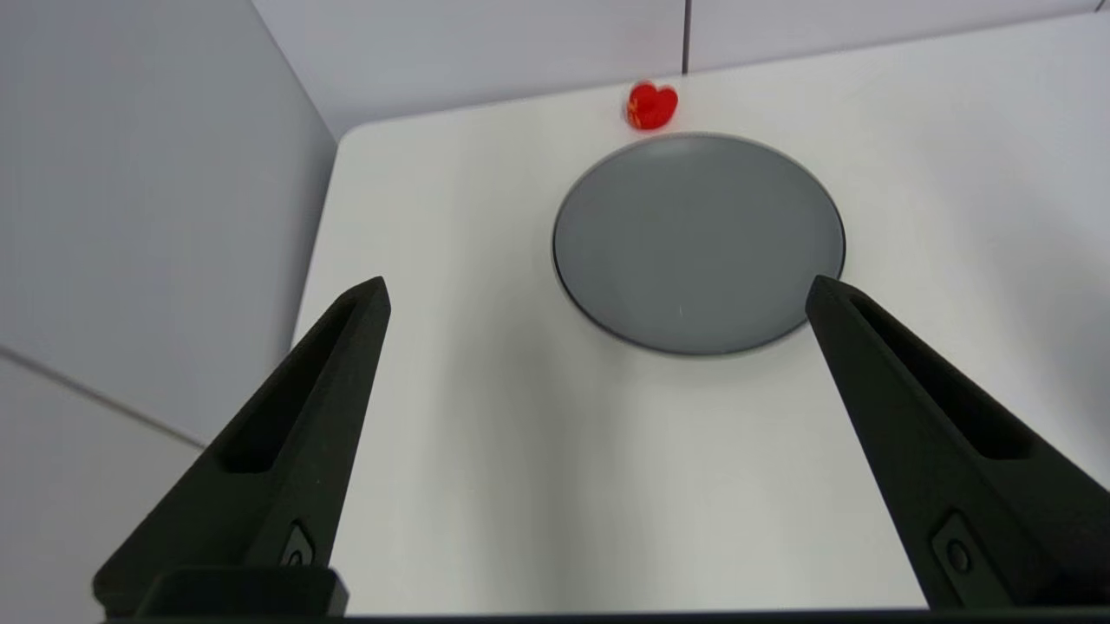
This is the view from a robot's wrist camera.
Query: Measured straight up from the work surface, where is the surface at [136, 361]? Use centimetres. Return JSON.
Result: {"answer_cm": 12.9}
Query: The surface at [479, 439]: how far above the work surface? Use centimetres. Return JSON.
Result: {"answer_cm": 0.0}
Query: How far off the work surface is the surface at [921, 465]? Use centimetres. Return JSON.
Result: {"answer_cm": 28.8}
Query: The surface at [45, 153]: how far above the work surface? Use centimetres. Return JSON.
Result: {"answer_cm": 21.8}
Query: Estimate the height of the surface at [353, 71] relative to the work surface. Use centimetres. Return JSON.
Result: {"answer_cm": 5.5}
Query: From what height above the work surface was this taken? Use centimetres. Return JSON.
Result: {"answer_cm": 37.6}
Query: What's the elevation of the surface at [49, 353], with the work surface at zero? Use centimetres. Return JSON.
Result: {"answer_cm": 17.6}
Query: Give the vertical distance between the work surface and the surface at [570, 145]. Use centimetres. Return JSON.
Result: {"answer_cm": 0.0}
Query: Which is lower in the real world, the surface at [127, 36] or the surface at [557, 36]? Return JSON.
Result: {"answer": "surface at [557, 36]"}
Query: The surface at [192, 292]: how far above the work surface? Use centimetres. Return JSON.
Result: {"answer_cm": 10.6}
